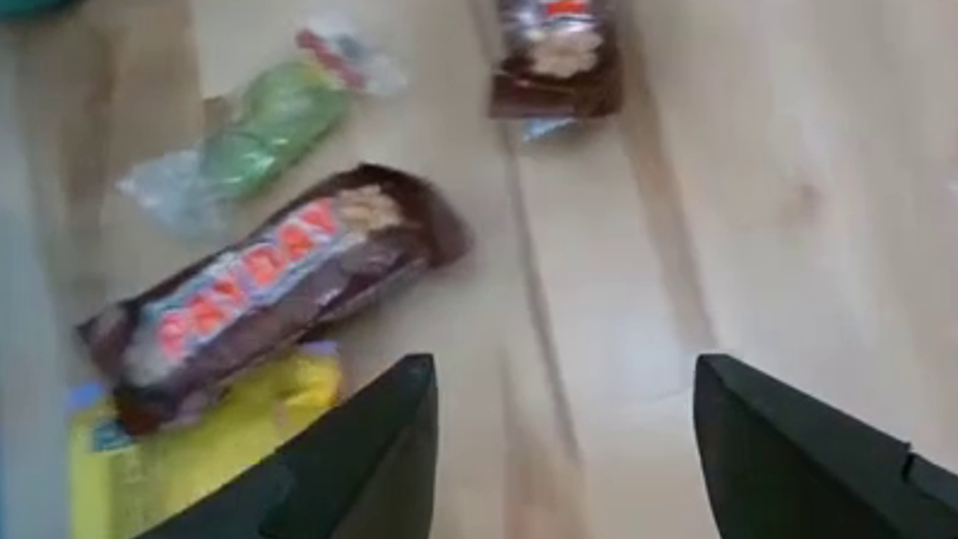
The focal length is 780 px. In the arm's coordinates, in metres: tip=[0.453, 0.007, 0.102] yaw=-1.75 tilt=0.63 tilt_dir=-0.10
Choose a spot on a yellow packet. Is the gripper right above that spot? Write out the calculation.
Yellow packet: pixel (135, 480)
Going straight down, the gripper lands at: (561, 428)
Error right in the image: about -0.109 m
Error up in the image: about -0.013 m
Image right, in the arm's axes = (cos(yaw), sin(yaw)) = (cos(-1.75), sin(-1.75)) = (-0.178, -0.984)
Image up, in the arm's axes = (-sin(yaw), cos(yaw)) = (0.984, -0.178)
Move = error right * image right + error up * image up = -0.109 * (-0.178, -0.984) + (-0.013) * (0.984, -0.178) = (0.007, 0.110) m
Goal = tip + move = (0.453, 0.007) + (0.007, 0.110) = (0.460, 0.117) m
Distance to move = sqrt(0.007^2 + 0.110^2) = 0.110 m
Lined up (within 0.02 m)? 0.110 >= 0.02, so no
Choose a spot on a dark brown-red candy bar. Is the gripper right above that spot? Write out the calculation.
Dark brown-red candy bar: pixel (364, 232)
Going straight down, the gripper lands at: (561, 428)
Error right in the image: about -0.048 m
Error up in the image: about 0.048 m
Image right, in the arm's axes = (cos(yaw), sin(yaw)) = (cos(-1.75), sin(-1.75)) = (-0.178, -0.984)
Image up, in the arm's axes = (-sin(yaw), cos(yaw)) = (0.984, -0.178)
Move = error right * image right + error up * image up = -0.048 * (-0.178, -0.984) + 0.048 * (0.984, -0.178) = (0.056, 0.039) m
Goal = tip + move = (0.453, 0.007) + (0.056, 0.039) = (0.509, 0.046) m
Distance to move = sqrt(0.056^2 + 0.039^2) = 0.068 m
Lined up (within 0.02 m)? 0.068 >= 0.02, so no
